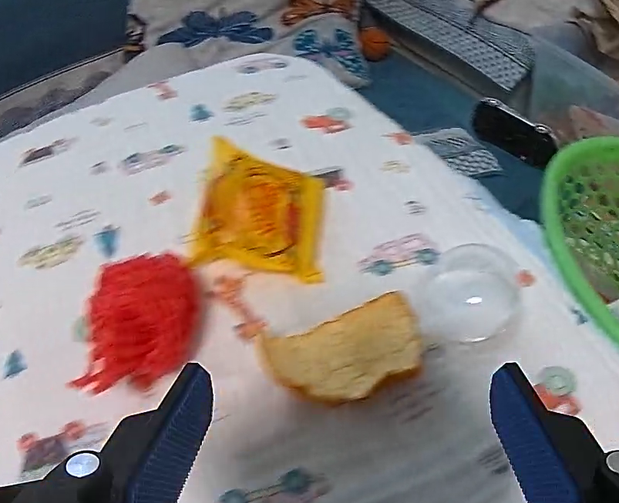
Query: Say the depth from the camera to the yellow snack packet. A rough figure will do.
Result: 285 millimetres
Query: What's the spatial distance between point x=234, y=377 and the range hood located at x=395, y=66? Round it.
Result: Not visible
